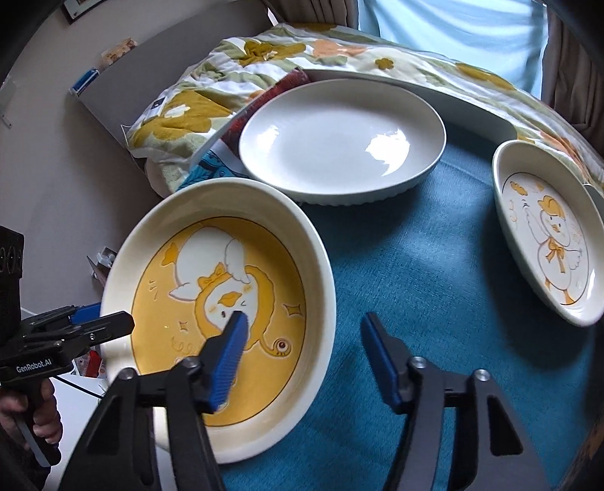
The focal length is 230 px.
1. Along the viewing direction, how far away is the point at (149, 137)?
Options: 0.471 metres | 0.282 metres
0.471 metres
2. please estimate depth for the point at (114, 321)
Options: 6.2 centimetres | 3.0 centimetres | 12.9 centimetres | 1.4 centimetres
12.9 centimetres
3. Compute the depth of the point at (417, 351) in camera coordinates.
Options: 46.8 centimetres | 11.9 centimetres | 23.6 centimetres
11.9 centimetres
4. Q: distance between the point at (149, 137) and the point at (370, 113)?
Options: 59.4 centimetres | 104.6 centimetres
59.4 centimetres
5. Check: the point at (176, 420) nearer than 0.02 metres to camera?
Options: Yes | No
No
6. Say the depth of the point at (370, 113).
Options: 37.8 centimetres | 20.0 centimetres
20.0 centimetres
